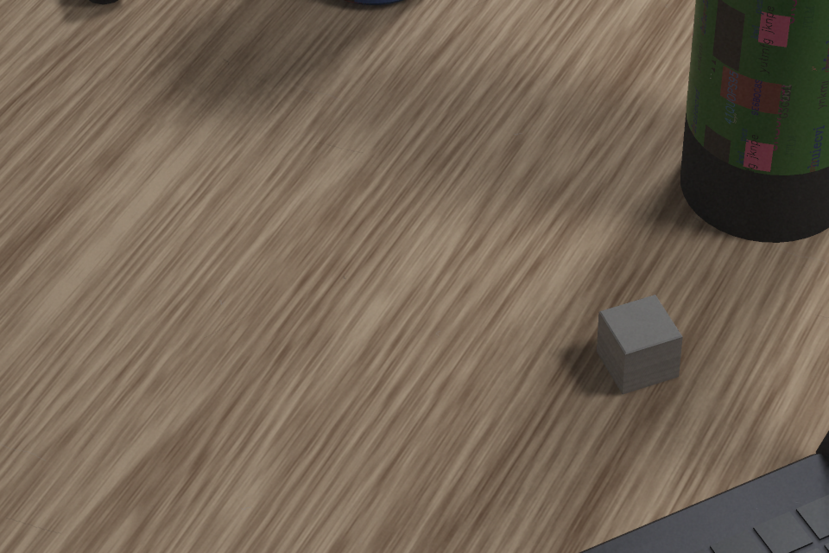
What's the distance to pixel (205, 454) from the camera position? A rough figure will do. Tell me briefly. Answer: The camera is separated from pixel (205, 454) by 85 cm.
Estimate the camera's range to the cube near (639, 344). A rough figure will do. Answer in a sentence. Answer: Looking through the camera, the cube near (639, 344) is about 85 cm away.
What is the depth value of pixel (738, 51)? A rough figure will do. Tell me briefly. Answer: Pixel (738, 51) lies at roughly 85 cm from the camera.
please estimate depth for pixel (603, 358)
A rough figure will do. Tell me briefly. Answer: The depth at pixel (603, 358) is 87 cm.
